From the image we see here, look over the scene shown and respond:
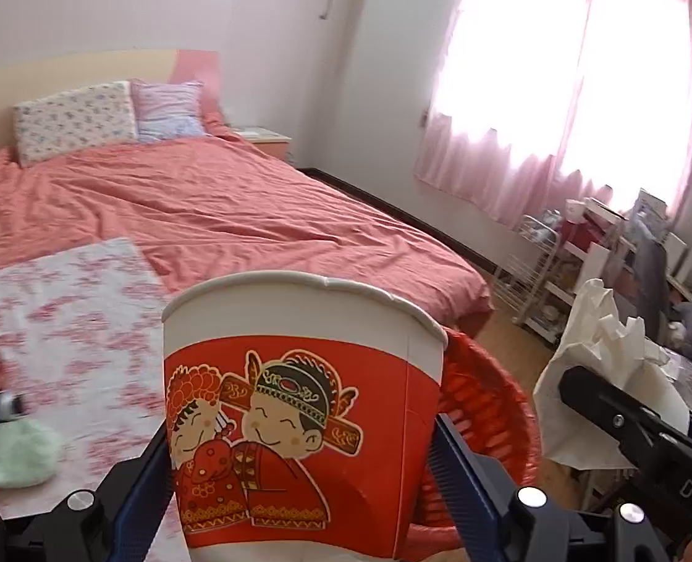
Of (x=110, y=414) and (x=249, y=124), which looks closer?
(x=110, y=414)

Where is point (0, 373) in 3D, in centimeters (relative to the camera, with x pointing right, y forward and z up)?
(-25.4, 18.9, -6.1)

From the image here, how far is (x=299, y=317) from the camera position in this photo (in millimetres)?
90

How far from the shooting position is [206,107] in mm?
2137

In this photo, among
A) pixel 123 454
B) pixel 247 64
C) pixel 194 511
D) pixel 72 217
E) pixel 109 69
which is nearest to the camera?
pixel 194 511

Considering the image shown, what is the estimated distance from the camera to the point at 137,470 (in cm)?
7.4

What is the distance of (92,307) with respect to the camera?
324mm

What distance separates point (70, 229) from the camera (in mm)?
908

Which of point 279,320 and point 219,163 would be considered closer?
point 279,320

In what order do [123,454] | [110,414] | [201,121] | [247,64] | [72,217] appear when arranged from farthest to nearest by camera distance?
[247,64] → [201,121] → [72,217] → [110,414] → [123,454]

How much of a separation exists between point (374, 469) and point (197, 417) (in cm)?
4.4

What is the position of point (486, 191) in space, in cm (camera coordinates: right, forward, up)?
(91.7, 232.5, 59.6)

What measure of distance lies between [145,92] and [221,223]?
1.334 metres

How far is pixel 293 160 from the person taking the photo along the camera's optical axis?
10.341 ft

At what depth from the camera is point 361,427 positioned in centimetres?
8.3

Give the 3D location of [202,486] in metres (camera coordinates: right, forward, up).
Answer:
(-0.033, 0.074, -0.047)

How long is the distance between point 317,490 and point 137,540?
44 millimetres

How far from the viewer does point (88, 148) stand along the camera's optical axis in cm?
152.5

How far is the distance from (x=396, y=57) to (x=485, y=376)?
2813 mm

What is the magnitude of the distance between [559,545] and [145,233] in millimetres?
1145

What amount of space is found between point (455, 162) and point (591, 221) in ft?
3.424

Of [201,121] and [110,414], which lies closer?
[110,414]

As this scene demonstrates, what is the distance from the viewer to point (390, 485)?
8.1cm
